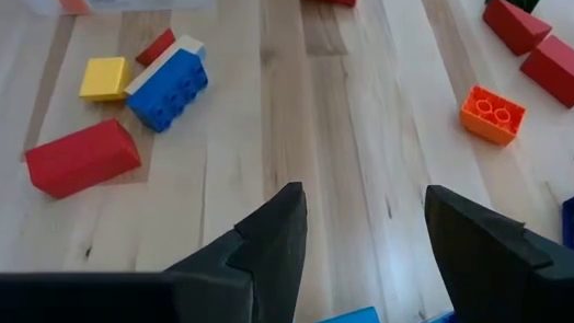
Q: distance left right from fingers to the orange square brick at (490, 114), in cm?
A: right: 12 cm
Q: Along the approach direction, how far is the blue block at (171, 88) past the fingertips, in cm?
A: about 18 cm
Q: how far from the small red block at (163, 42) are the gripper tips right now
(in cm)
A: about 28 cm
Q: The orange square brick at (490, 114): still ahead of the fingertips after they advance 40 cm in the direction they face? Answer yes or no.
A: no
Q: Left of the end effector or right of it, where's the blue block at (171, 88)?
A: left
